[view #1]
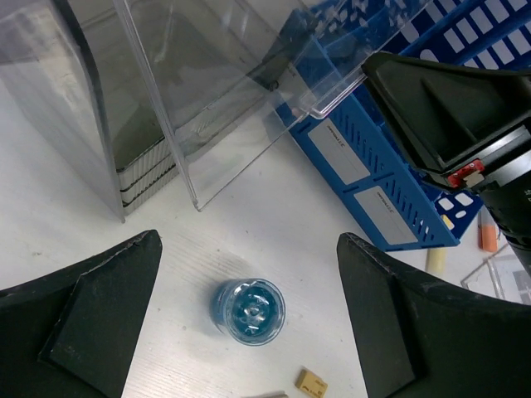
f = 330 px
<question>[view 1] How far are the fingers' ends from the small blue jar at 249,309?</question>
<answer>18.2 cm</answer>
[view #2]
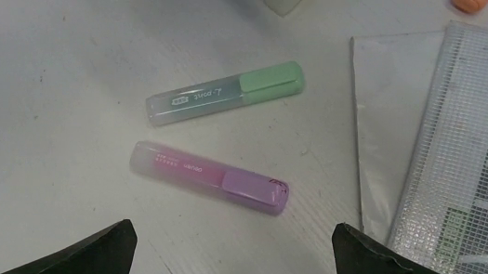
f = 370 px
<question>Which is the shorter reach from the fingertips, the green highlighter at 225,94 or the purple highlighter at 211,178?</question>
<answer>the purple highlighter</answer>
